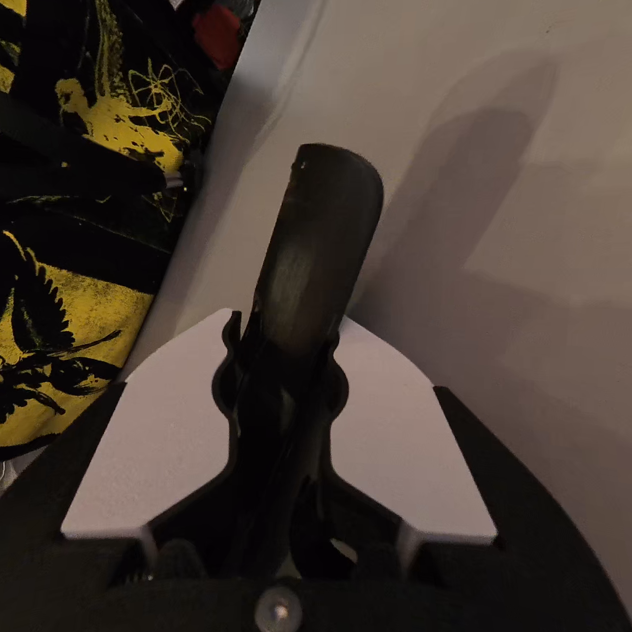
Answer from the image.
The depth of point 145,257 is 27.9 cm.
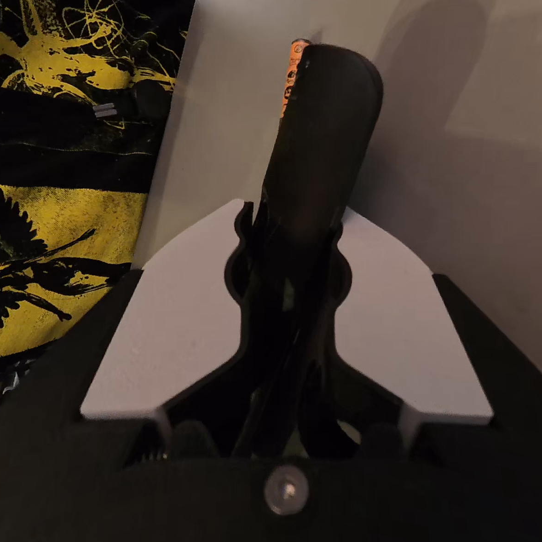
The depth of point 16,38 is 24.9 cm.
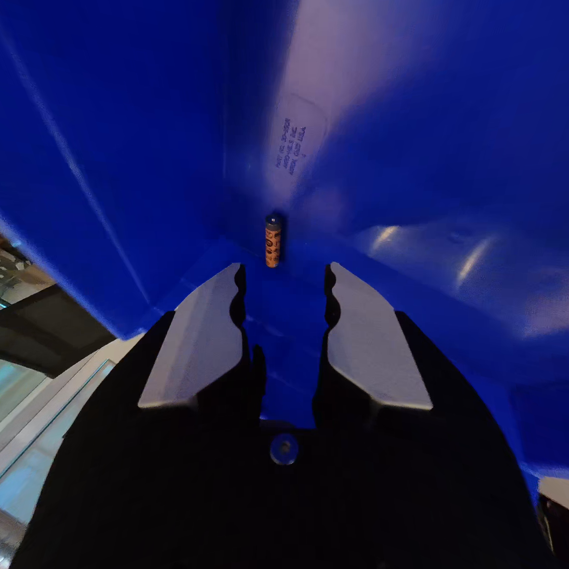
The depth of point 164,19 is 7.4 cm.
